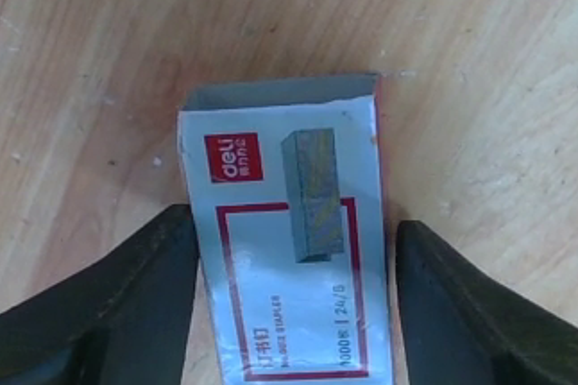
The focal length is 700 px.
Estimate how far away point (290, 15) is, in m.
0.137
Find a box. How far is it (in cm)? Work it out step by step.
Position in the image: (280, 153)
Endpoints: (199, 244), (383, 234)
Span in the image = √((383 − 199)² + (244 − 234)²) = 184 px
Actual span ≈ 3.6 cm
Depth = focal length × actual span ÷ span in the image = 700 × 3.6 ÷ 184 = 13.7 cm
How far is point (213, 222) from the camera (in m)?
0.136
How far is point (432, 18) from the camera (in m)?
0.135
